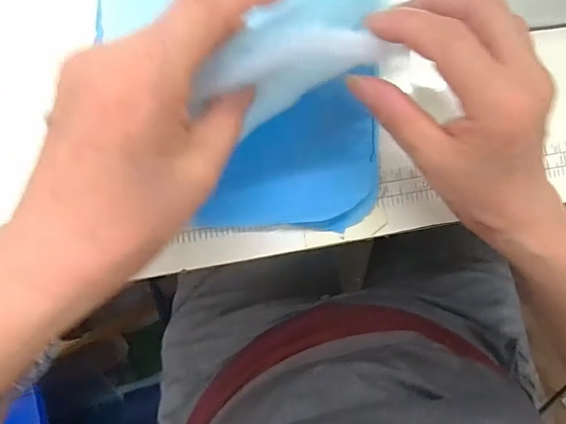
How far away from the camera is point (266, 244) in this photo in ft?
0.92

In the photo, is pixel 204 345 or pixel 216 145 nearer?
pixel 216 145

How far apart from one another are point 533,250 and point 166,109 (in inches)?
7.17

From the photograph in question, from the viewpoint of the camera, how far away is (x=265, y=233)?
10.97 inches

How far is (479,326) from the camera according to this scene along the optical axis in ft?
1.33

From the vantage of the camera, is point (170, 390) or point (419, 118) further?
point (170, 390)

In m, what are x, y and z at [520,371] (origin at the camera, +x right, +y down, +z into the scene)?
(0.244, 0.165, 0.416)

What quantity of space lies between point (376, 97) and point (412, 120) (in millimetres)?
19

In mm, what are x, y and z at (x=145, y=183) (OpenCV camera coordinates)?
(-45, -10, 162)

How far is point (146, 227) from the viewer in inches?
6.64

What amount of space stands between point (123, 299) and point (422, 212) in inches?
25.35

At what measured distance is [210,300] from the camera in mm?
436

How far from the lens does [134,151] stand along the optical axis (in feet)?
0.51

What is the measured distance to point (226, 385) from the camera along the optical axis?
390 millimetres

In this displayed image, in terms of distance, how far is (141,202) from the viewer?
0.539 ft

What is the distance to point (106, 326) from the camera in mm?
776

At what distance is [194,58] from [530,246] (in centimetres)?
17.7

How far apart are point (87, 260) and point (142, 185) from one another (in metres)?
0.03

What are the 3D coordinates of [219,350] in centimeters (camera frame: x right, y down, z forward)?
(-5.3, 12.5, 42.7)

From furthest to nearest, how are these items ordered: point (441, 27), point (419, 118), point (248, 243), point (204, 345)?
point (204, 345)
point (248, 243)
point (419, 118)
point (441, 27)

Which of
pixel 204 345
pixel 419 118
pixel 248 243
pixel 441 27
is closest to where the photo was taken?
pixel 441 27

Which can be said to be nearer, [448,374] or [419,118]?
[419,118]

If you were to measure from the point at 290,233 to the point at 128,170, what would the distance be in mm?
135
